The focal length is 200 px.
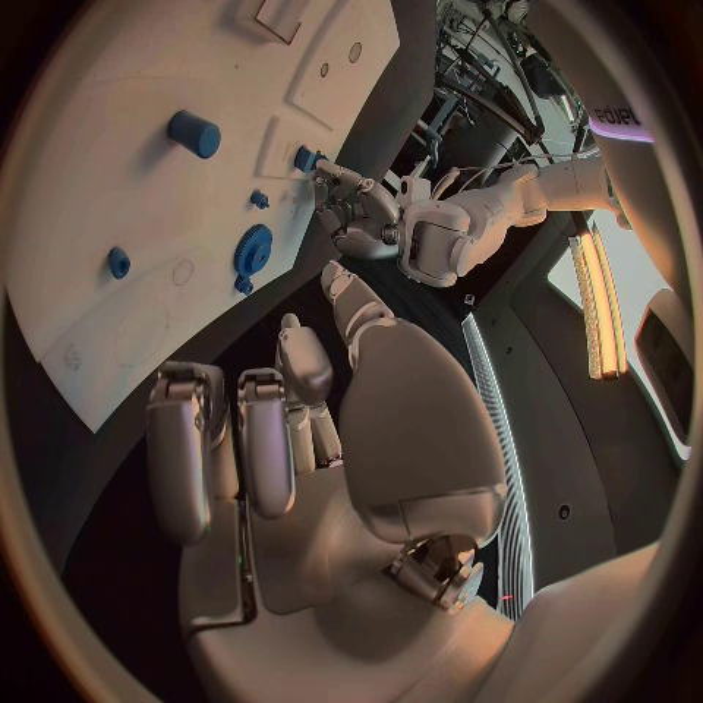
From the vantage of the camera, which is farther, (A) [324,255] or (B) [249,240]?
(A) [324,255]

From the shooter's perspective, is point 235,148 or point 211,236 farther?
point 211,236

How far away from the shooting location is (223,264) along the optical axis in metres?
0.198

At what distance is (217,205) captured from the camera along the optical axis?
14.2cm

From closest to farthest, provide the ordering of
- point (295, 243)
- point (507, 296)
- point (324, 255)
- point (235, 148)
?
point (235, 148) → point (295, 243) → point (324, 255) → point (507, 296)

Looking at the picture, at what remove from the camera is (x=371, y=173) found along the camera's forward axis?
0.461m

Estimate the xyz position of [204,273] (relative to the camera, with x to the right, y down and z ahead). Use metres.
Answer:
(-0.153, -0.068, 0.176)

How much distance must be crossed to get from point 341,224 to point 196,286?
0.211m

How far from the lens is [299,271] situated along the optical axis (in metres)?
0.466

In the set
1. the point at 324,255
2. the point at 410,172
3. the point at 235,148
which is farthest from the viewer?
the point at 410,172

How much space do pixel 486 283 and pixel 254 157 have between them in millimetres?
3331

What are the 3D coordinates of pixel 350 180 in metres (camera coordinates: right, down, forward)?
(0.007, -0.180, 0.224)

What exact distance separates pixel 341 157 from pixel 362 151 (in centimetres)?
8.9

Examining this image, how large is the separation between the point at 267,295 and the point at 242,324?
0.071 meters

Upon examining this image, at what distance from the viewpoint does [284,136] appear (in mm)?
148

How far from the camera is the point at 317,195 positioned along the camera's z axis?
0.259 m

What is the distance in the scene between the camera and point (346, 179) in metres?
0.224

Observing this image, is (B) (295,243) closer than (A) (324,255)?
Yes

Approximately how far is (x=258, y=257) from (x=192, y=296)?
0.293 feet

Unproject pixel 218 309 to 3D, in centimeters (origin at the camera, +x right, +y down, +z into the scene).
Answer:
(-17.5, -4.6, 23.8)

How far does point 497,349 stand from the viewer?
6.479ft

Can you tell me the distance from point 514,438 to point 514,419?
155 mm

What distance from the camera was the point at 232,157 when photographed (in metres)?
0.121
